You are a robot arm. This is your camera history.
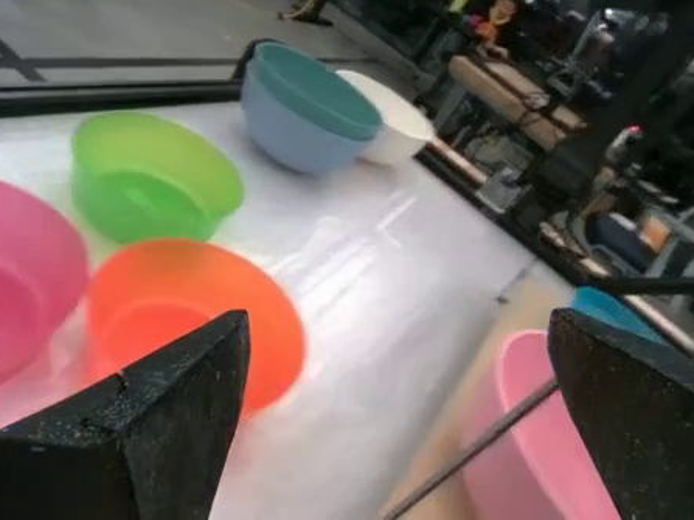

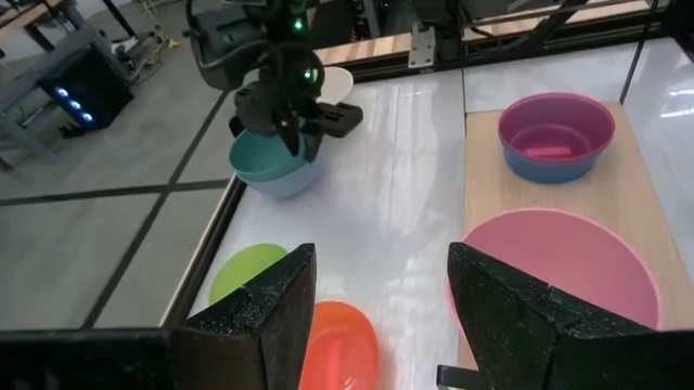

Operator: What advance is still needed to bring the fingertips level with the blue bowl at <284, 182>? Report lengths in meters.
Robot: 0.394m.
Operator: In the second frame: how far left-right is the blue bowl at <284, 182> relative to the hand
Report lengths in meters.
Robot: 0.108m left.
